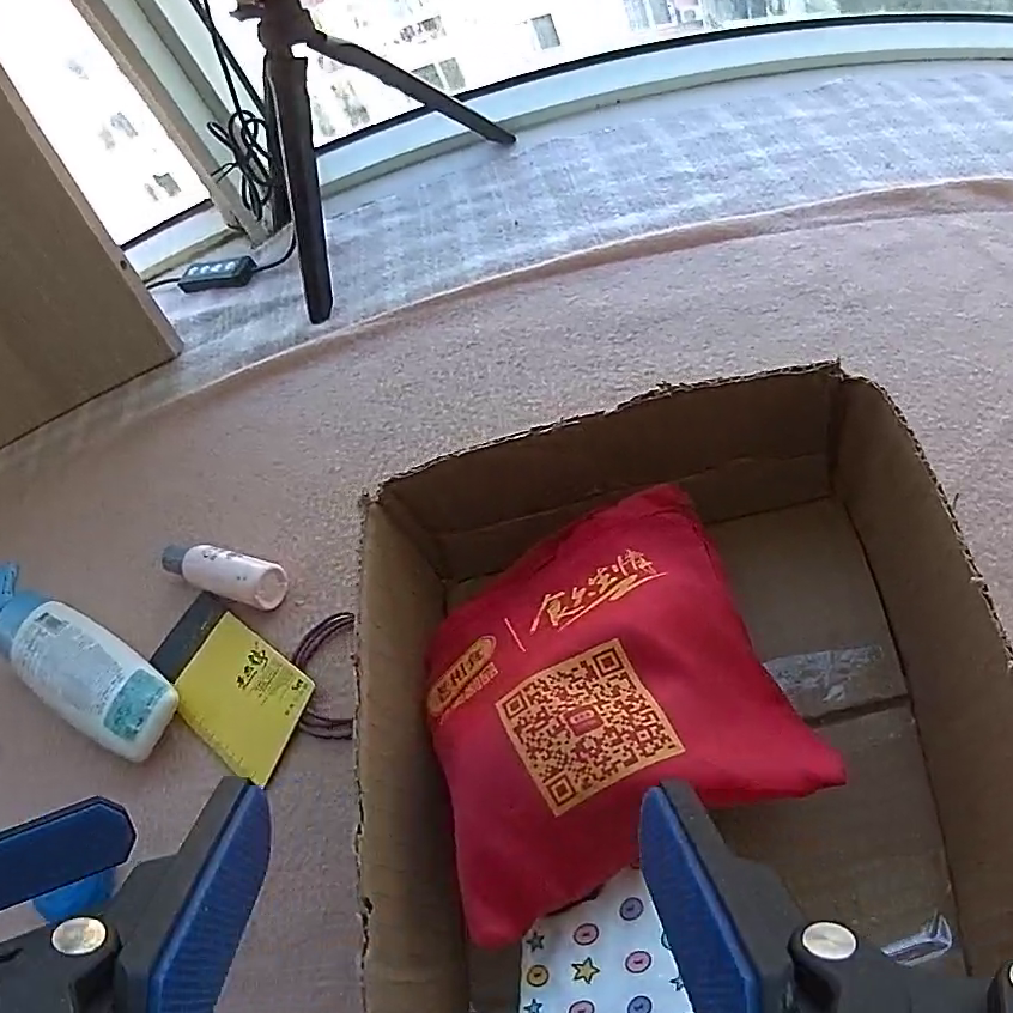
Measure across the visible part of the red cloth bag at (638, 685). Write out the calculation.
Real size ≈ 9.0 cm
Endpoints: (447, 779), (746, 633)
Size in the image = √((746 − 447)² + (779 − 633)²) = 333 px
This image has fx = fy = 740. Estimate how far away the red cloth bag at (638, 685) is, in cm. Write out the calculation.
Depth = focal length × real size / size in the image = 740 × 9.0 / 333 = 20.0 cm
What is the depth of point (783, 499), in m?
0.24
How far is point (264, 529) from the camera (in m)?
0.34
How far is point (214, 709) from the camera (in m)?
0.30
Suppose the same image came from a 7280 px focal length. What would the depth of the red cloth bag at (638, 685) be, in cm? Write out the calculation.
Depth = focal length × real size / size in the image = 7280 × 9.0 / 333 = 196.8 cm
